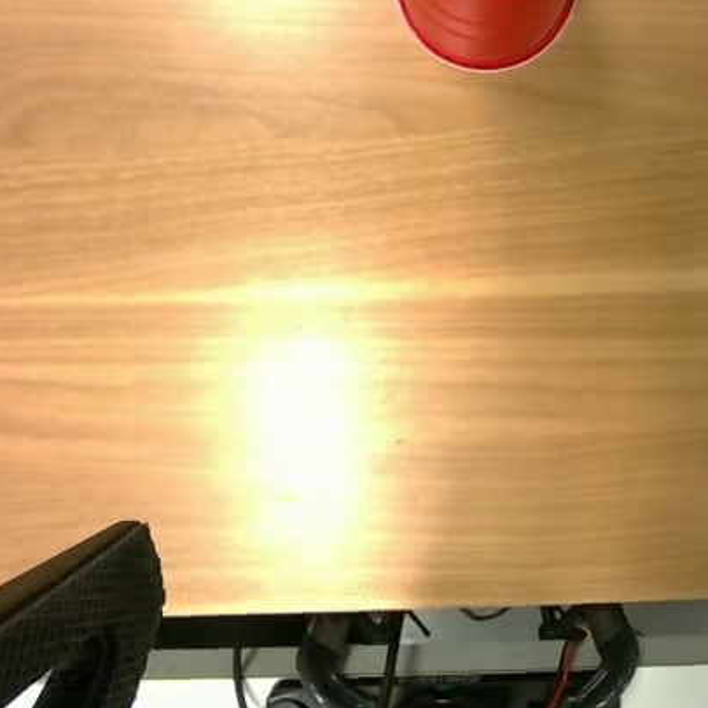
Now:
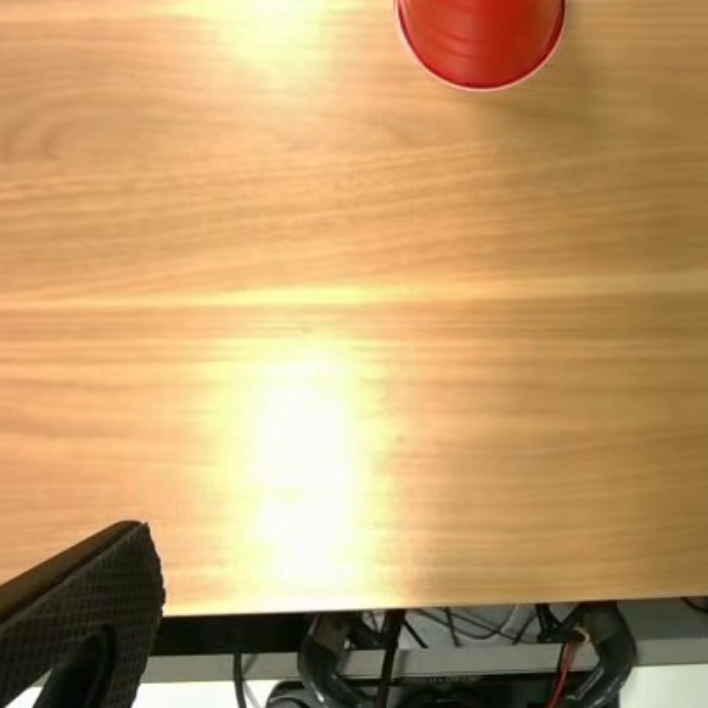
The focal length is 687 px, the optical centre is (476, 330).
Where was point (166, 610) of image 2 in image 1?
[166, 611]
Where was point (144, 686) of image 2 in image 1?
[145, 684]
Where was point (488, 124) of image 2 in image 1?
[493, 109]
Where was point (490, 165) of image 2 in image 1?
[496, 153]
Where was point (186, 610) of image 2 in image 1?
[185, 611]
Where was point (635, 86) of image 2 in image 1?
[653, 67]
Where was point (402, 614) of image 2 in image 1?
[404, 614]
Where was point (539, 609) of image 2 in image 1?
[542, 608]
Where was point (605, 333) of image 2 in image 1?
[615, 332]
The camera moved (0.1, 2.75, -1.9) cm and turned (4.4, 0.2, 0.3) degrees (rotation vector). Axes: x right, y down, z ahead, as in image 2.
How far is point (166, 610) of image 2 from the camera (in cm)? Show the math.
Match in image 1: (166, 611)
Lens distortion: small
With the camera's turn undone = (166, 611) rotated by (-4.4, -0.2, -0.3) degrees = (154, 677)
Disparity in y = 677 - 610 = 67 px
Pixels from centre = 677 - 330 = 347 px
Depth = (focal length * move down - pixels from centre * move ahead) / disparity = (687 * 2.75 - 347 * (-1.9)) / 67 = (1889.25 - (-659.3)) / 67 = 2548.55 / 67 = 38.0 cm
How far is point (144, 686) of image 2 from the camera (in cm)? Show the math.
Match in image 1: (145, 684)
Lens distortion: small
With the camera's turn undone = (145, 684) rotated by (-4.4, -0.2, -0.3) degrees = (129, 756)
Disparity in y = 756 - 686 = 70 px
Pixels from centre = 756 - 330 = 426 px
Depth = (focal length * move down - pixels from centre * move ahead) / disparity = (687 * 2.75 - 426 * (-1.9)) / 70 = (1889.25 - (-809.4)) / 70 = 2698.65 / 70 = 38.6 cm
